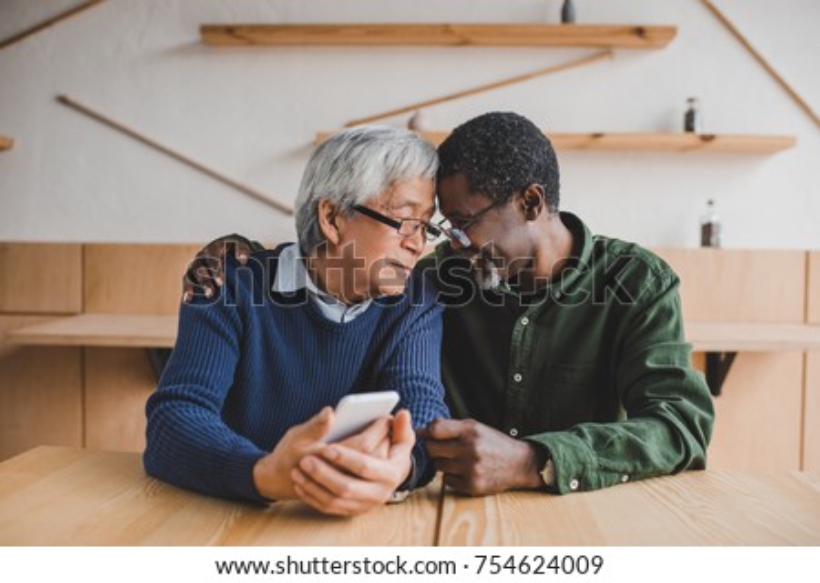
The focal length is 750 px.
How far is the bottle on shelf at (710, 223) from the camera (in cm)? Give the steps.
Endpoints: (710, 198), (710, 247)
Real span ≈ 21.3 cm
Span in the image = 247 − 198 = 49 px
Depth = focal length × real span / span in the image = 750 × 21.3 / 49 = 326.0 cm
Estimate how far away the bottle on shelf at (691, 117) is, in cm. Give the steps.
Endpoints: (691, 96), (690, 133)
Real span ≈ 15.7 cm
Span in the image = √((691 − 690)² + (133 − 96)²) = 37 px
Depth = focal length × real span / span in the image = 750 × 15.7 / 37 = 318.2 cm
